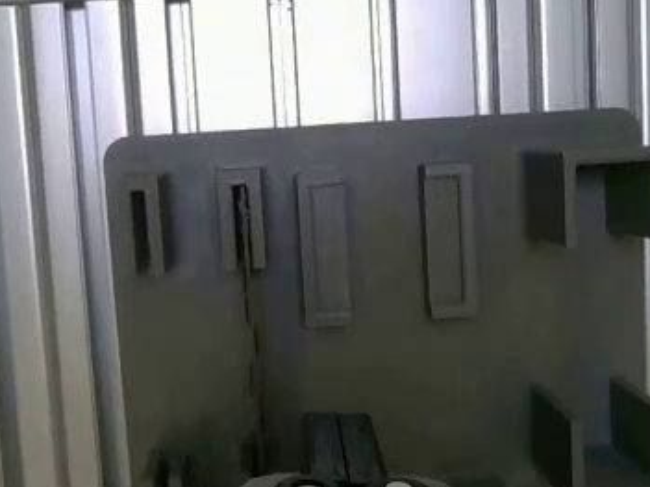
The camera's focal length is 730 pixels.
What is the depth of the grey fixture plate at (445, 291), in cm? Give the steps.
True size: about 20.7 cm
Opposite edges: (119, 318), (643, 304)
Apparent size = sqrt((643 - 119)^2 + (318 - 304)^2) = 524 px
Distance = focal length * true size / apparent size = 730 * 20.7 / 524 = 28.8 cm
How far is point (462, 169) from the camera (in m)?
0.271
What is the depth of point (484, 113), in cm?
28.1
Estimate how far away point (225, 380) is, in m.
0.284
